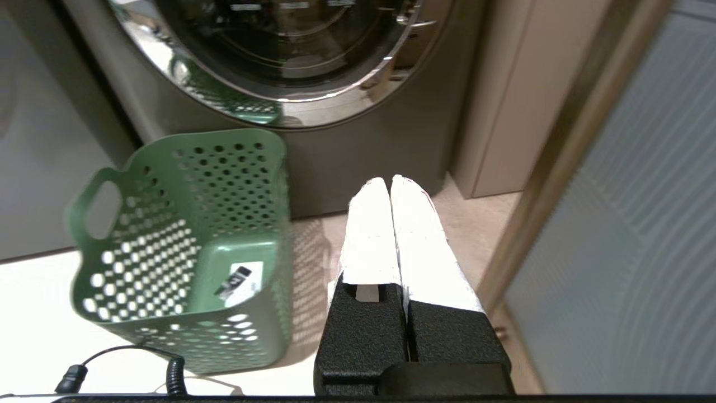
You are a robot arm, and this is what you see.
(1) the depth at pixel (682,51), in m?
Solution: 0.298 m
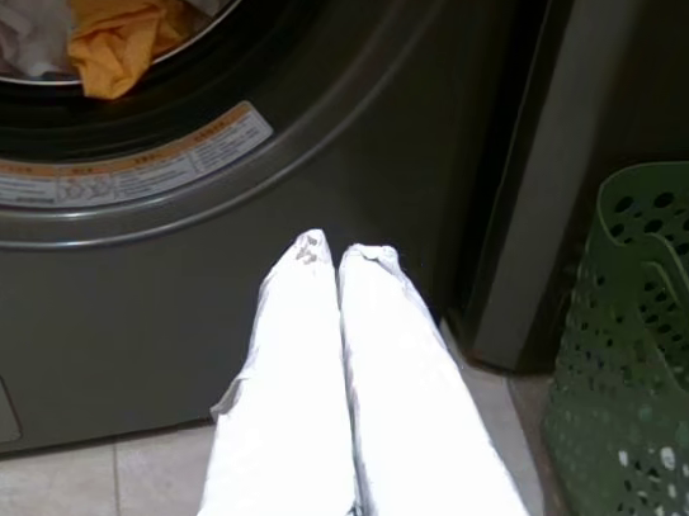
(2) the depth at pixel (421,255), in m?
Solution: 0.794 m
